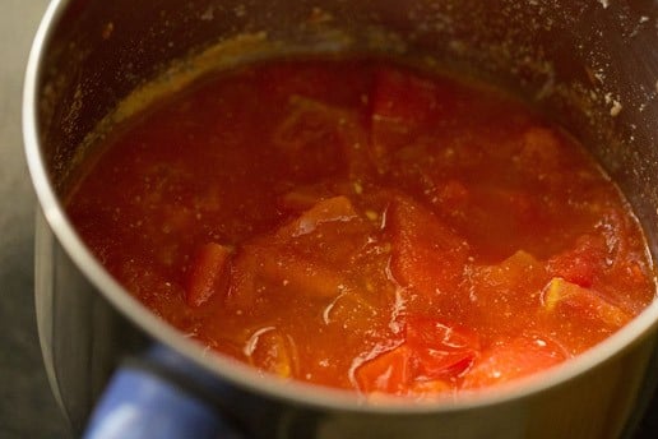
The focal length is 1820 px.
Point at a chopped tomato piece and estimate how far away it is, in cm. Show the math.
Pixel: (513, 361)
Opposite edges: (463, 379), (559, 347)
Span in the image = √((559 - 463)² + (379 - 347)²) = 101 px
True span ≈ 2.3 cm
Depth = focal length × true span / span in the image = 1820 × 2.3 / 101 = 41.4 cm
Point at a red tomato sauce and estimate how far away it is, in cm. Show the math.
Pixel: (367, 227)
Opposite edges: (77, 186), (653, 268)
Span in the image = √((653 - 77)² + (268 - 186)²) = 582 px
True span ≈ 14.2 cm
Depth = focal length × true span / span in the image = 1820 × 14.2 / 582 = 44.4 cm
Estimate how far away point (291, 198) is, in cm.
44.9
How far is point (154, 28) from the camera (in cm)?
45.6
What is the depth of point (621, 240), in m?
0.453
